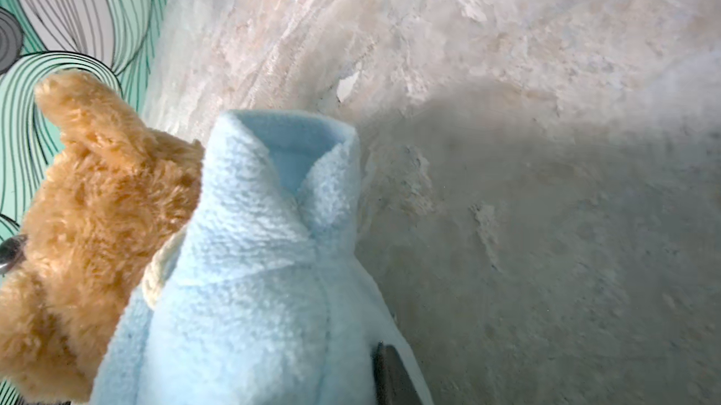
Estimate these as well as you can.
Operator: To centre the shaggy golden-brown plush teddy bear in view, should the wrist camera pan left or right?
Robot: left
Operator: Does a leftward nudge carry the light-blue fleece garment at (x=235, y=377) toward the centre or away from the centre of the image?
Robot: away from the centre
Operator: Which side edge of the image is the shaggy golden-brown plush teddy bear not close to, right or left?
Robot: right
